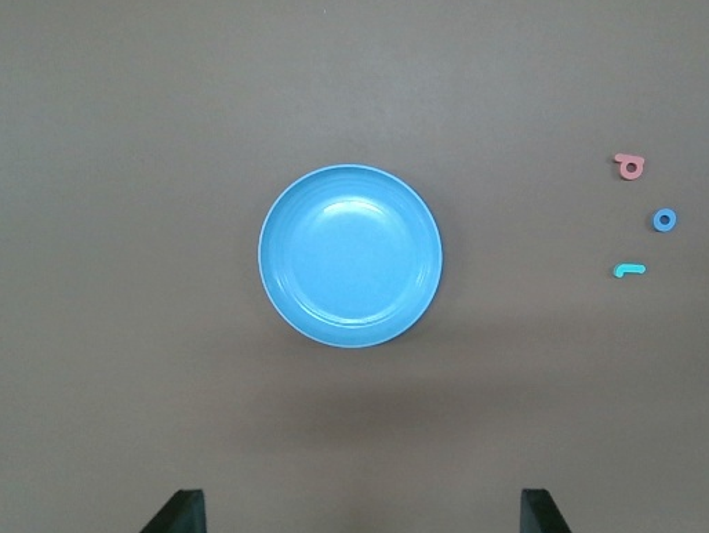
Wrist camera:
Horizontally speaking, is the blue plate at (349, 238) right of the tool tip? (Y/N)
N.
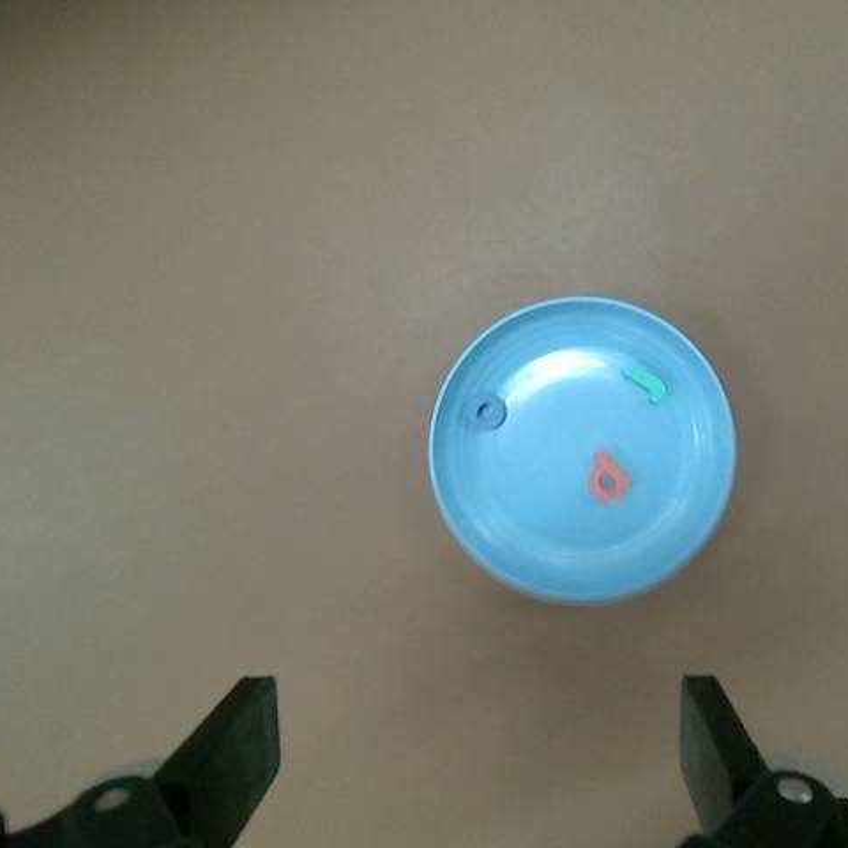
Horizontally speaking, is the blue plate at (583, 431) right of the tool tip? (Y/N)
Y.
